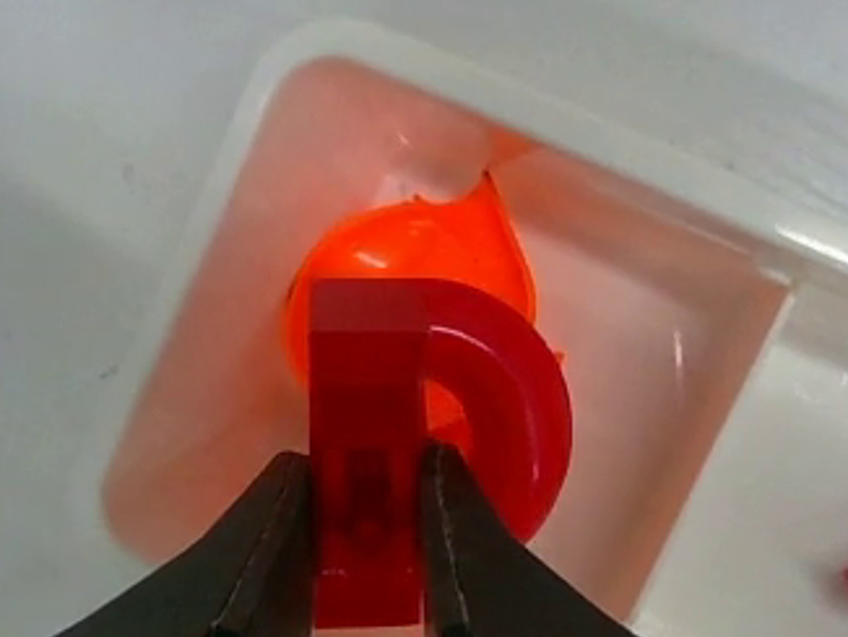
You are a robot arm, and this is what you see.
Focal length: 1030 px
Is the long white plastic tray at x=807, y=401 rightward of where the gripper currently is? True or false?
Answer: true
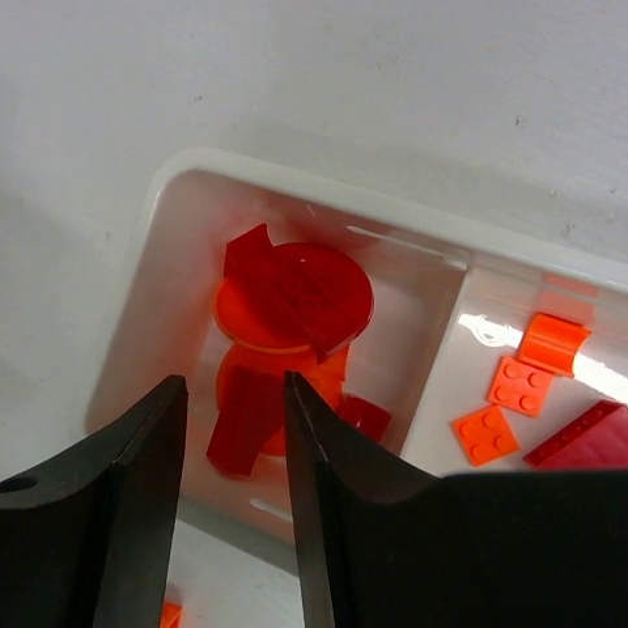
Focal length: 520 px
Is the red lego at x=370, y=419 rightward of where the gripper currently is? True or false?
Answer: true
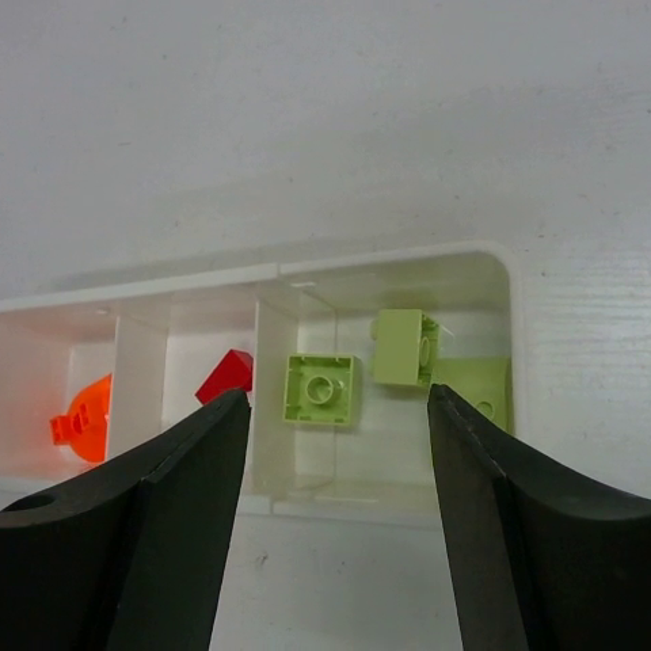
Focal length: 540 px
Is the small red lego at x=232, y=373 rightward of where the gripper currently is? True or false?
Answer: false
